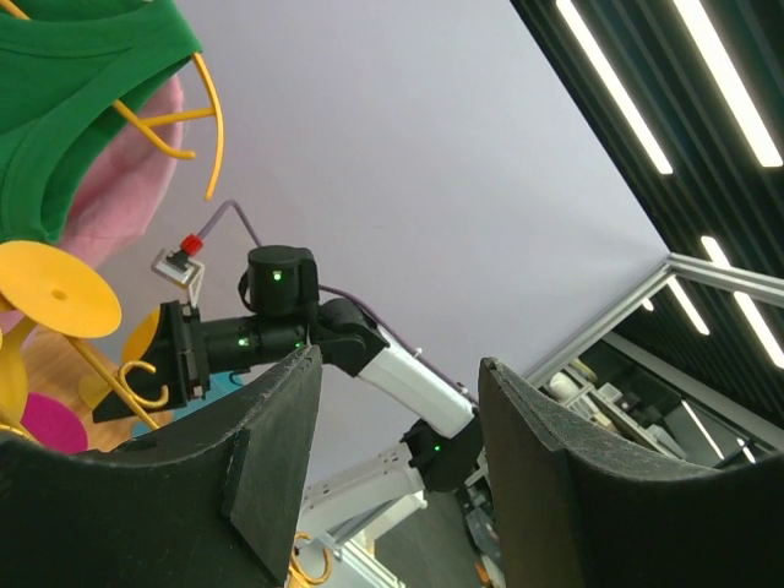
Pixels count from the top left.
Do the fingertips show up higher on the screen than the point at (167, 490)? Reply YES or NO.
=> YES
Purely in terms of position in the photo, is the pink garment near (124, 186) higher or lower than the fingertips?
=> higher
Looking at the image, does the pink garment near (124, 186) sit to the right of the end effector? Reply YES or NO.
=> NO
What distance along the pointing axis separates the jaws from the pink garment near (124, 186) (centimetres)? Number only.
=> 24.5
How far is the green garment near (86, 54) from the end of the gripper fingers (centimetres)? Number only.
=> 35.5
